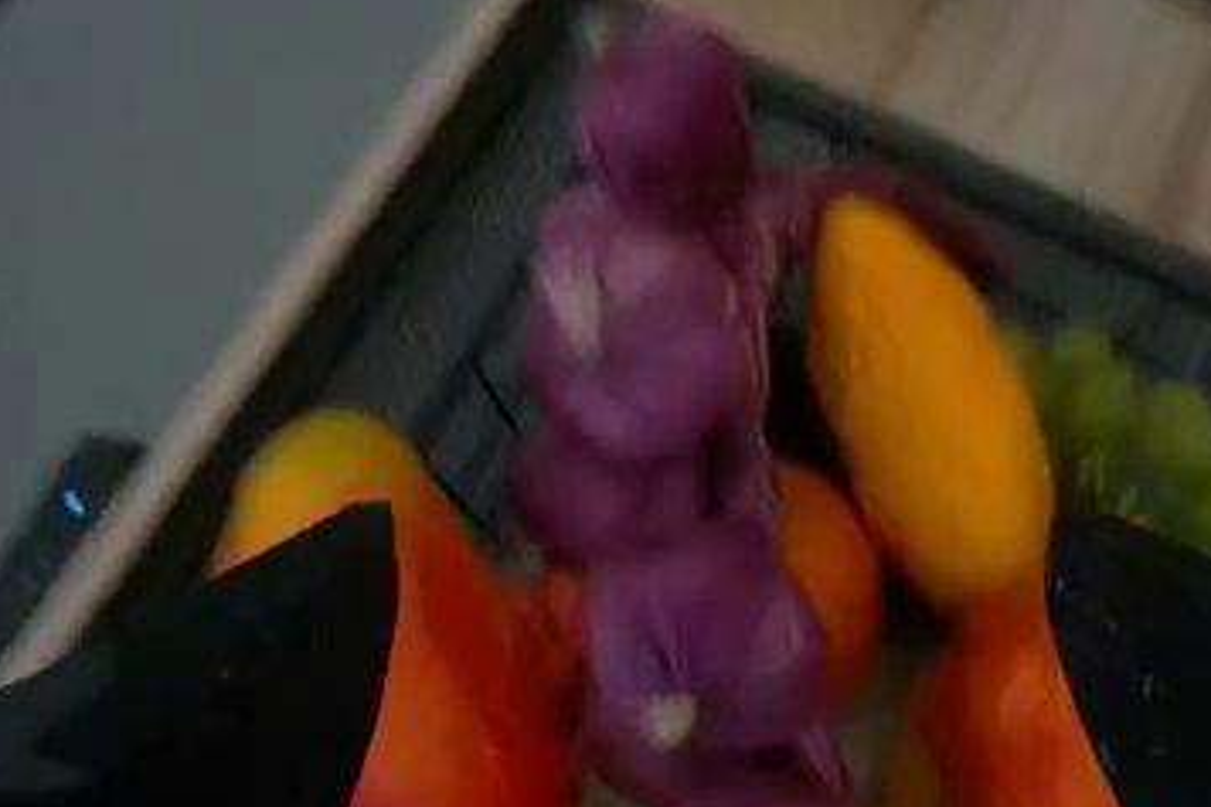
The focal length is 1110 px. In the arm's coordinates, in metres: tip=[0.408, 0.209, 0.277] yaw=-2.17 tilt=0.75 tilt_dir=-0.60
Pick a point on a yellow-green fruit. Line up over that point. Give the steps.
Yellow-green fruit: pixel (920, 383)
Going straight down, the gripper lands at: (701, 693)
Error right in the image ≈ 0.056 m
Error up in the image ≈ 0.077 m
Image right, in the arm's axes = (cos(yaw), sin(yaw)) = (cos(-2.17), sin(-2.17)) = (-0.564, -0.826)
Image up, in the arm's axes = (-sin(yaw), cos(yaw)) = (0.826, -0.564)
Move = error right × image right + error up × image up = 0.056 × (-0.564, -0.826) + 0.077 × (0.826, -0.564) = (0.032, -0.090) m
Target = tip + move = (0.408, 0.209) + (0.032, -0.090) = (0.440, 0.119) m
Distance to move = √(0.032² + (-0.090)²) = 0.096 m
Already lined up (within 0.02 m)? 0.096 ≥ 0.02, so no
